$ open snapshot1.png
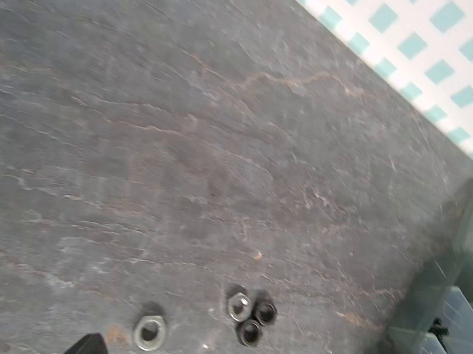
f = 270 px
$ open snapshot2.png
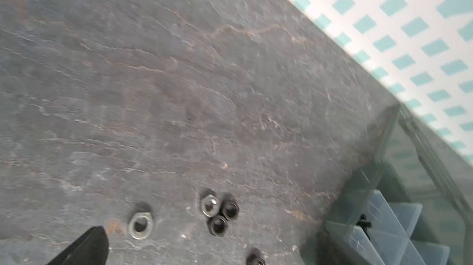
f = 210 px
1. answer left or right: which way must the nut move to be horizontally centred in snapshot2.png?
right
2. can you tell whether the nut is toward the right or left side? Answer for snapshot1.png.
left
